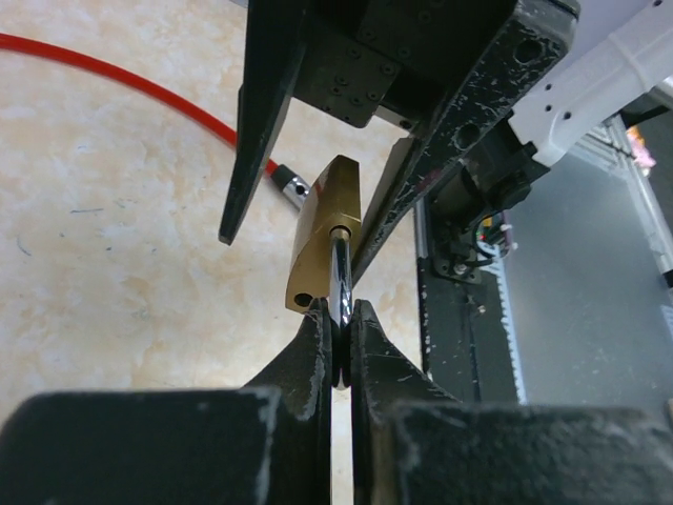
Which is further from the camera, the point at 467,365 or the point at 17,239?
the point at 467,365

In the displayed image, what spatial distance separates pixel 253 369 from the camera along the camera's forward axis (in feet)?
1.243

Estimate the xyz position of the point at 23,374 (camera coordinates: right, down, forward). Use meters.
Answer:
(-0.211, 0.082, 0.306)

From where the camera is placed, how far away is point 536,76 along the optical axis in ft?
0.457

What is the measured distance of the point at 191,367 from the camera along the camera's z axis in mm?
357

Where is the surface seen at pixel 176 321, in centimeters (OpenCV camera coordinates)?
(-13.0, 5.6, 36.9)

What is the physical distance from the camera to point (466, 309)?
20.32 inches

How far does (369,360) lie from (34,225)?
1.174 ft

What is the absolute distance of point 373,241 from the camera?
17.9 centimetres

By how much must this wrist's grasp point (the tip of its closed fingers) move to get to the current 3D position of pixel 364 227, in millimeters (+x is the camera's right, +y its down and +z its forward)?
(9, -30, 41)

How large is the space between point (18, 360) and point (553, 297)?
586 millimetres

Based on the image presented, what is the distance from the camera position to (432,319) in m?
0.491

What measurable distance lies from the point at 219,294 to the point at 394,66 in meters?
0.276

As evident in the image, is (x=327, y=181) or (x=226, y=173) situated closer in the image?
(x=327, y=181)

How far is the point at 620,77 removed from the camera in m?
0.393

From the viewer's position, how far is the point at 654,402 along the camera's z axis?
1.948ft

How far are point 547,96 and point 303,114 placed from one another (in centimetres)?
27.4

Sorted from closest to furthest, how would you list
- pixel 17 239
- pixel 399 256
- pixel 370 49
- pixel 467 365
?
pixel 370 49 < pixel 17 239 < pixel 467 365 < pixel 399 256

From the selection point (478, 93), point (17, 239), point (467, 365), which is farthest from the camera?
point (467, 365)

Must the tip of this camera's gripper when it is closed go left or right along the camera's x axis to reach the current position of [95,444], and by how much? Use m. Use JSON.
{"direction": "left", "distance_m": 0.019}

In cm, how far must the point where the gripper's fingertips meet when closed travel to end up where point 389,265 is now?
35.7

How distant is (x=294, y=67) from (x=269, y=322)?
0.285 m

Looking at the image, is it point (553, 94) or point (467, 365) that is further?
point (467, 365)

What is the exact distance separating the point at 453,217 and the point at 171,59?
14.56 inches

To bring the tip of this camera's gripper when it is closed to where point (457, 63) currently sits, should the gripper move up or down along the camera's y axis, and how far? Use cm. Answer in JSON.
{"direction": "up", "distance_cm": 8.7}

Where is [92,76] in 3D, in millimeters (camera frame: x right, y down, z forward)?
(-239, -172, 444)

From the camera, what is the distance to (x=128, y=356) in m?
0.341
